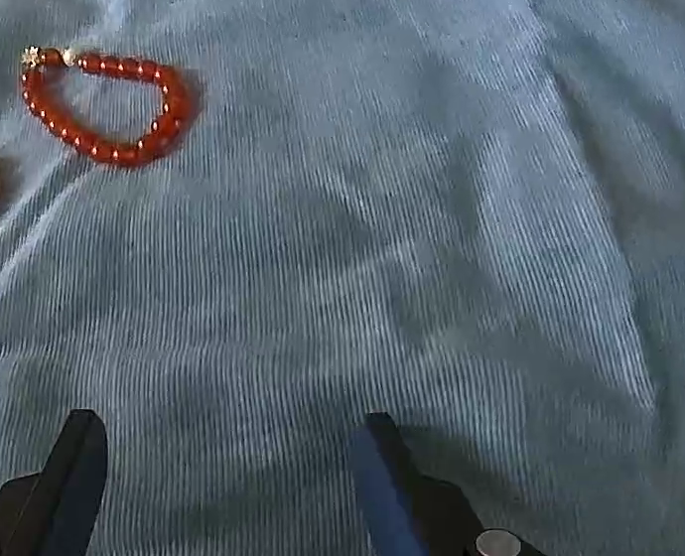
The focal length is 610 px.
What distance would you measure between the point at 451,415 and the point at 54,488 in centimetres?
7.9

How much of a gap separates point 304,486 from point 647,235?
101 mm

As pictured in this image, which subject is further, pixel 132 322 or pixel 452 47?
pixel 452 47

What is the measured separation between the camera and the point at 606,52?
167 mm

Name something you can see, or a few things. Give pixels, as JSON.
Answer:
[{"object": "red bead bracelet", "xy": [110, 108]}]

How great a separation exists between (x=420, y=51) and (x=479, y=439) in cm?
12.0

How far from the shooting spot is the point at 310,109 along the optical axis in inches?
6.86

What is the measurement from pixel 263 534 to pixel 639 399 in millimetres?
85

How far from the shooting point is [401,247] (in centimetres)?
14.9

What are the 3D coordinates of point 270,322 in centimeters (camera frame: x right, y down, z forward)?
(-1.7, 1.0, 14.1)

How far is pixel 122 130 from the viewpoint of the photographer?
177 mm

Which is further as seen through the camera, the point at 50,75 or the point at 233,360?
the point at 50,75

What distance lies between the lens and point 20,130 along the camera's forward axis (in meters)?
0.181

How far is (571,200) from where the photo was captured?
0.146 metres

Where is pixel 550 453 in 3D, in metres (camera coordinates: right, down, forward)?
(0.044, 0.036, 0.118)

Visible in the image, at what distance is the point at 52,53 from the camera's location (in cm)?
19.3

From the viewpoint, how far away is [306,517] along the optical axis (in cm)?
11.7

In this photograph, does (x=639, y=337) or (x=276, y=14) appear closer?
(x=639, y=337)
